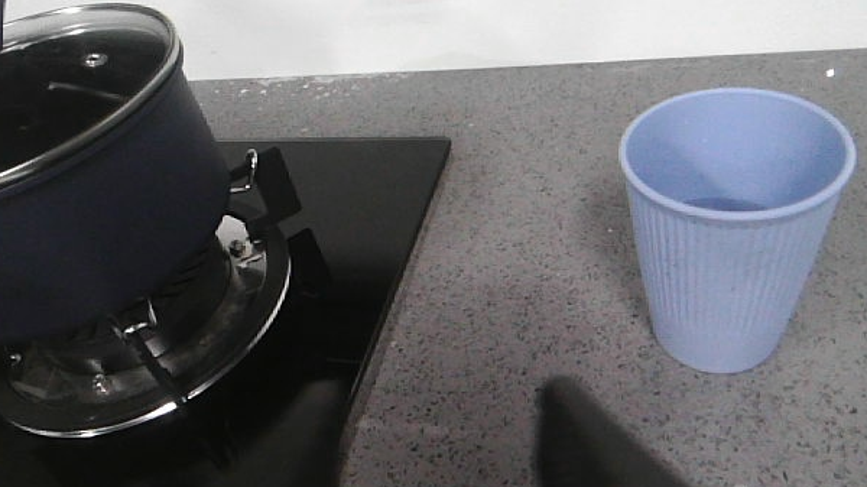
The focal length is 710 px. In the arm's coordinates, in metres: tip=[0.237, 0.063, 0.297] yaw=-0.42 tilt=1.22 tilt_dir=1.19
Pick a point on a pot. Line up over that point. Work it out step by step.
Pot: pixel (106, 179)
Spot straight below the gripper: below the picture
Error right in the picture ≈ -0.147 m
Error up in the picture ≈ 0.170 m
Picture right, in the arm's axes = (cos(yaw), sin(yaw)) = (cos(-0.42), sin(-0.42)) = (0.913, -0.408)
Picture up, in the arm's axes = (-sin(yaw), cos(yaw)) = (0.408, 0.913)
Move = error right × picture right + error up × picture up = -0.147 × (0.913, -0.408) + 0.170 × (0.408, 0.913) = (-0.065, 0.215) m
Target = tip + move = (0.237, 0.063) + (-0.065, 0.215) = (0.172, 0.278) m
Length of the move = √((-0.065)² + 0.215²) = 0.225 m
Lined up before moving (within 0.02 m)? 0.225 ≥ 0.02, so no
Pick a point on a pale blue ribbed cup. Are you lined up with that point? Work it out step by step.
Pale blue ribbed cup: pixel (739, 174)
Spot straight below the gripper: below the picture
Error right in the picture ≈ 0.115 m
Error up in the picture ≈ 0.186 m
Picture right, in the arm's axes = (cos(yaw), sin(yaw)) = (cos(-0.42), sin(-0.42)) = (0.913, -0.408)
Picture up, in the arm's axes = (-sin(yaw), cos(yaw)) = (0.408, 0.913)
Move = error right × picture right + error up × picture up = 0.115 × (0.913, -0.408) + 0.186 × (0.408, 0.913) = (0.181, 0.123) m
Target = tip + move = (0.237, 0.063) + (0.181, 0.123) = (0.418, 0.186) m
Length of the move = √(0.181² + 0.123²) = 0.219 m
Lined up (within 0.02 m)? 0.219 ≥ 0.02, so no
